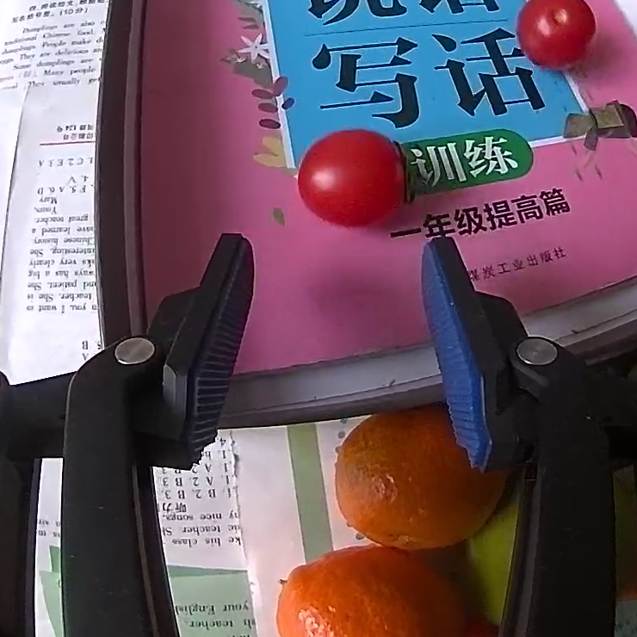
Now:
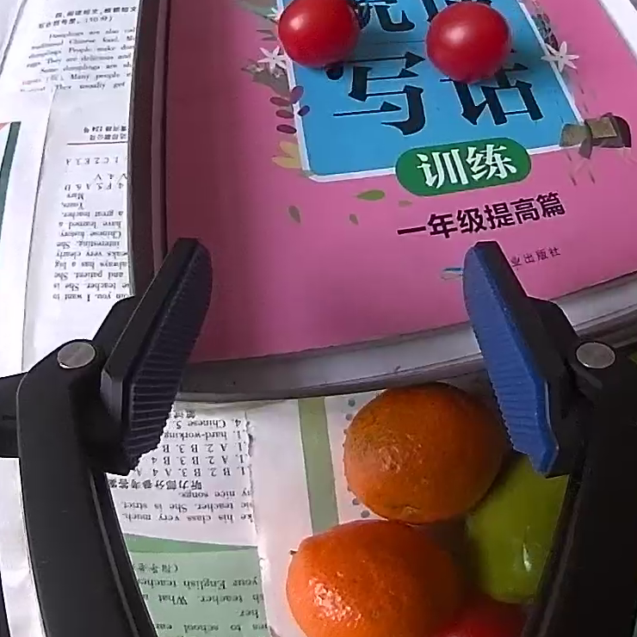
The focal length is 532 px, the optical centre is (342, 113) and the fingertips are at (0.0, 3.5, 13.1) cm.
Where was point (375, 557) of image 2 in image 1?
[369, 589]
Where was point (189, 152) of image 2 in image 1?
[166, 151]
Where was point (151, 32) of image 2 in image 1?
[125, 22]
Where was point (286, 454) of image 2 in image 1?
[274, 475]
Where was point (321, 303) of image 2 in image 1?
[309, 313]
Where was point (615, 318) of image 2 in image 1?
[628, 323]
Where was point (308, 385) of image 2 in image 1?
[297, 401]
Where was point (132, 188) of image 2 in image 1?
[104, 191]
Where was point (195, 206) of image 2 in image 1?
[171, 209]
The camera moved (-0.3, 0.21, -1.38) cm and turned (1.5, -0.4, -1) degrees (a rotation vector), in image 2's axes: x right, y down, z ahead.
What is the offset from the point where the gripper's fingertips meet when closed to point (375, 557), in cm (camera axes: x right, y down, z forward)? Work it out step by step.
In image 1: (369, 589)
Lens distortion: too large to triangulate
Estimated depth ~ 9.0 cm
Right of the camera ~ 0.8 cm
Down from the camera ~ 10.2 cm
From the fingertips = (right, down, depth) - fingertips = (0.8, 10.2, 9.0) - (0.0, 3.5, 13.1) = (0.8, 6.7, -4.1) cm
Between the fingers? no
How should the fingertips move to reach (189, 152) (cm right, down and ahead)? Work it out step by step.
In image 1: (166, 151)
Lens distortion: too large to triangulate
Estimated depth ~ 17.8 cm
Right of the camera ~ -5.3 cm
Down from the camera ~ 1.4 cm
From the fingertips = (right, down, depth) - fingertips = (-5.3, 1.4, 17.8) - (0.0, 3.5, 13.1) = (-5.3, -2.1, 4.7) cm
Between the fingers? no
